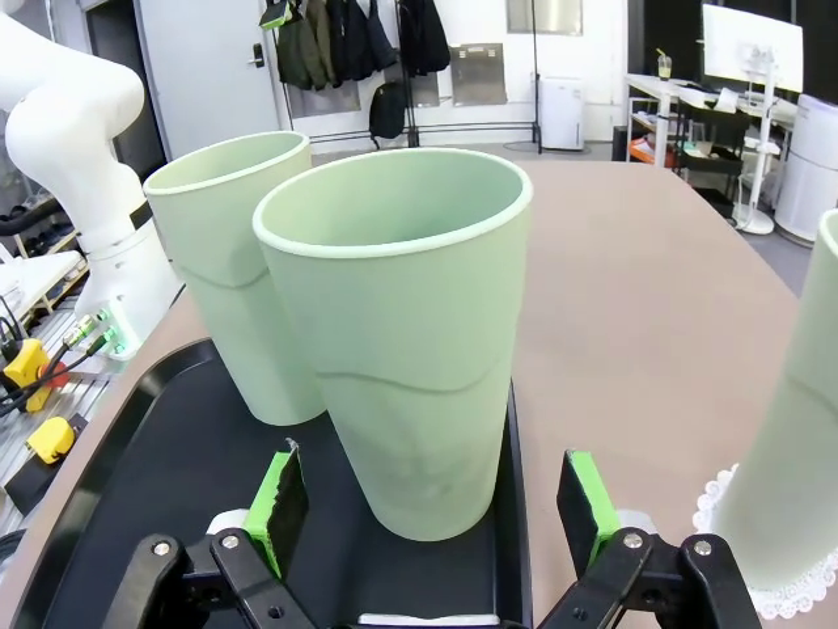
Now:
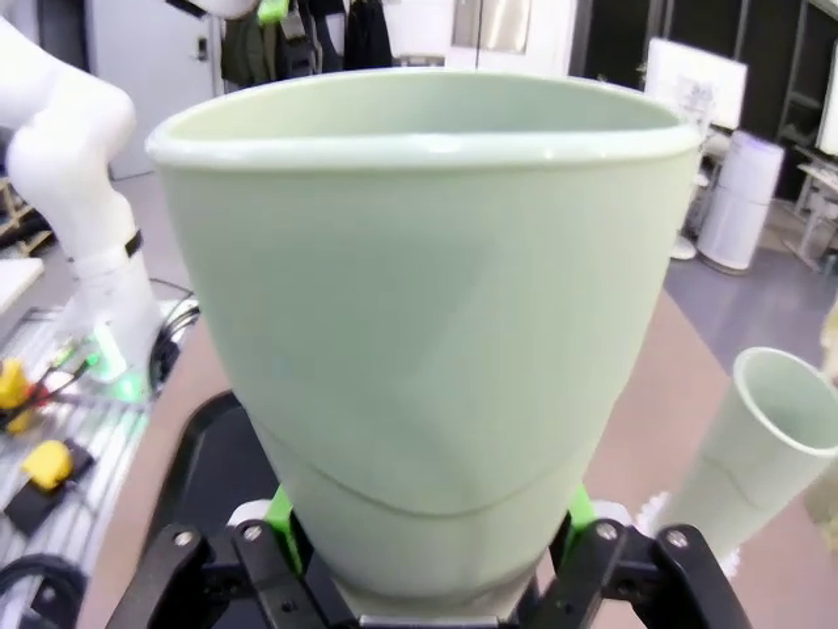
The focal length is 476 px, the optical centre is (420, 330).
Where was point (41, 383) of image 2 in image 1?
[55, 361]
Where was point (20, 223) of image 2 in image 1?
hidden
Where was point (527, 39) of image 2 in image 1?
[582, 20]
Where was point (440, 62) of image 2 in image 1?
[499, 49]
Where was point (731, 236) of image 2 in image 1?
[808, 206]
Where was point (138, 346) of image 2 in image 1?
[152, 321]
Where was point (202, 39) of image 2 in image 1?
[257, 46]
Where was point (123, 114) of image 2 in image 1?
[128, 91]
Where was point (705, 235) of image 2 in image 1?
[782, 207]
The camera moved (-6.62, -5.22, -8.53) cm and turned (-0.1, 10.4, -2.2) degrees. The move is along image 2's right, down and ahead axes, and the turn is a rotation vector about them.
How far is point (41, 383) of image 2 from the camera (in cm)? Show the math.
Match in image 1: (55, 361)
Lens distortion: too large to triangulate
Depth by eye ~ 50.9 cm
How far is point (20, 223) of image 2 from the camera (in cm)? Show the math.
Match in image 1: hidden, so can't triangulate
Depth by eye ~ 222.3 cm
